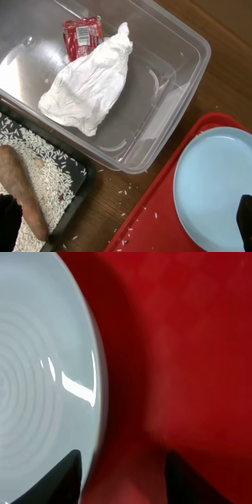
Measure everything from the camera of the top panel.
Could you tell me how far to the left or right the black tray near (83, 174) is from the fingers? 6.2 cm to the left
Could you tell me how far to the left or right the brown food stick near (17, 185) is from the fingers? 13.1 cm to the left
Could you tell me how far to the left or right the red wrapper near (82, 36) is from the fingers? 6.5 cm to the left
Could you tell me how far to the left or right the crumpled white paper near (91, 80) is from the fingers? 4.9 cm to the left
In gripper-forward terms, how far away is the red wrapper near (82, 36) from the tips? Approx. 26.9 cm
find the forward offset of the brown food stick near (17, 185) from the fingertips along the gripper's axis Approx. 13.7 cm
